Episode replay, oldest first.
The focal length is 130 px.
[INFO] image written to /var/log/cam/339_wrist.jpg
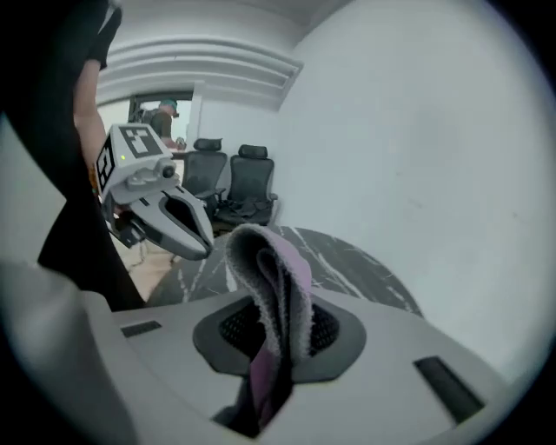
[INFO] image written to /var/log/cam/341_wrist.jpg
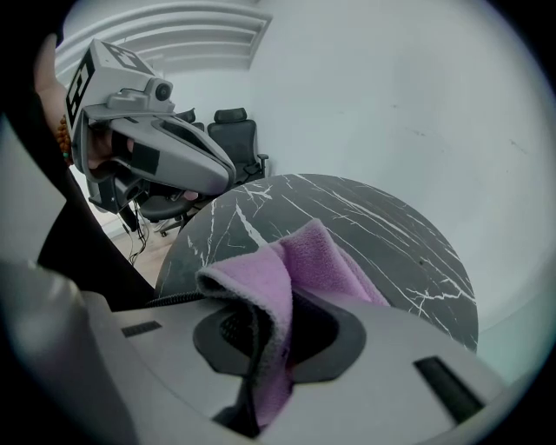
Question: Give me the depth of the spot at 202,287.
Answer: About 7.2 cm

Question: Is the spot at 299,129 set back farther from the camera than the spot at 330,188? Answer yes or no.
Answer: Yes

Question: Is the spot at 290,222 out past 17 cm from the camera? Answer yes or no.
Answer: Yes

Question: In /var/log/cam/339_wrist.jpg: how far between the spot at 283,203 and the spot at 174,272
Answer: About 113.6 cm

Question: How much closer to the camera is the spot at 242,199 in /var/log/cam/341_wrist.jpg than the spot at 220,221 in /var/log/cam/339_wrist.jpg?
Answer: 78.0 cm

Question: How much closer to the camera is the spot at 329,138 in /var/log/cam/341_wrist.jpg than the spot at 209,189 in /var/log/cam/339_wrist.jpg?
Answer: 54.7 cm

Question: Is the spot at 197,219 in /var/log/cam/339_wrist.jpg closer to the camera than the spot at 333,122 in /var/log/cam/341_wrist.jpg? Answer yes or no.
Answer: Yes

